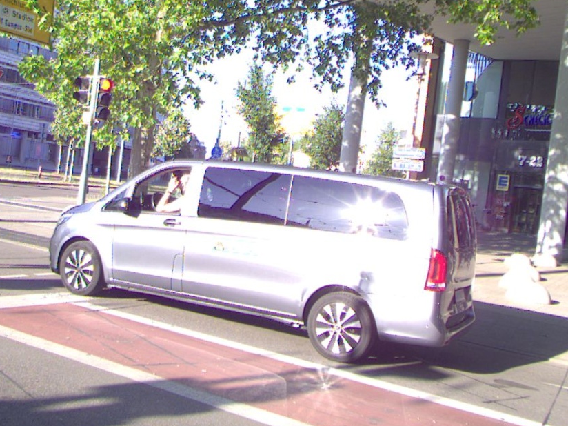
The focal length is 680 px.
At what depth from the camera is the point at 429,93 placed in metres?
40.9

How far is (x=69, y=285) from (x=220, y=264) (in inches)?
88.8

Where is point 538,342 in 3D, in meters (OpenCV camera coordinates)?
(3.27, 1.62, 9.41)

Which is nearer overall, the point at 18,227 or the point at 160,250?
the point at 160,250

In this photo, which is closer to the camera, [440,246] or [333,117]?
[440,246]

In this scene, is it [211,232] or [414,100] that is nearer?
[211,232]

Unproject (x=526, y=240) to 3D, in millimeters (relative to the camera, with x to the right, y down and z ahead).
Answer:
(11095, 1211, 33095)

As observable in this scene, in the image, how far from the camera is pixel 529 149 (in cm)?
3596

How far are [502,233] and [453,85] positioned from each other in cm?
773

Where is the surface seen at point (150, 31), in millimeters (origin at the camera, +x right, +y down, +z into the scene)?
(-2848, -3718, 14114)

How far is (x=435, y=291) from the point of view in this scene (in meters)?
6.60

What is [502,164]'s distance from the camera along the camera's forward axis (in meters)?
37.0

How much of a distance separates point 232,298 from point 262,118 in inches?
1189

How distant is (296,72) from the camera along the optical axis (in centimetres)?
1810

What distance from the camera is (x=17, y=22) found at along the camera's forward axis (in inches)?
577

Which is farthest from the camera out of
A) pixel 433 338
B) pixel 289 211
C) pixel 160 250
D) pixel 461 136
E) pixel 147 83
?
pixel 461 136

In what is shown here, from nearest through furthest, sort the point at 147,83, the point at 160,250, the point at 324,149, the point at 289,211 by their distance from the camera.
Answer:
the point at 289,211
the point at 160,250
the point at 147,83
the point at 324,149

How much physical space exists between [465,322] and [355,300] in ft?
4.69

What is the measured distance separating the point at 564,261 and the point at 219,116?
109 ft

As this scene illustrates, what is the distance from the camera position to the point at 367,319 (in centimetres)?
677

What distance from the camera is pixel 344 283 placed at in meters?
6.89

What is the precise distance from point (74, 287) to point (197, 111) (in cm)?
920

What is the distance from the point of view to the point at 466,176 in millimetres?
42075
